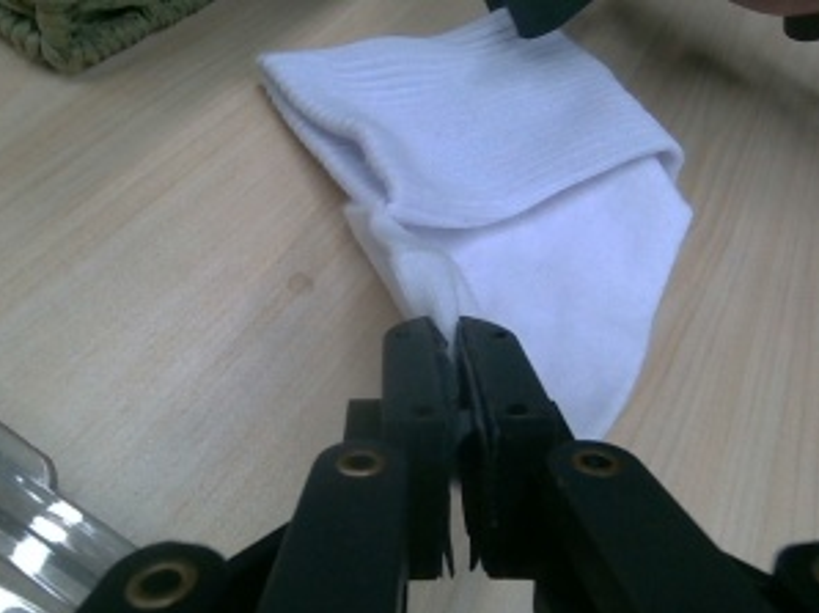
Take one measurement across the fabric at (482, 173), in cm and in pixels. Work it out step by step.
True size ≈ 12.1 cm
Edge pixels: (313, 53), (658, 298)
Apparent size = √((658 − 313)² + (298 − 53)²) = 423 px
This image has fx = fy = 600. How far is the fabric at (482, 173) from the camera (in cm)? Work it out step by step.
Distance = focal length × true size ÷ apparent size = 600 × 12.1 ÷ 423 = 17.2 cm
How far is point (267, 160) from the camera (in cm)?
15.5
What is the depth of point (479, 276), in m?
0.15
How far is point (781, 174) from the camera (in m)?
0.24
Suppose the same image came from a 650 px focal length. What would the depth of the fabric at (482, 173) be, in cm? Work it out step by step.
Distance = focal length × true size ÷ apparent size = 650 × 12.1 ÷ 423 = 18.6 cm
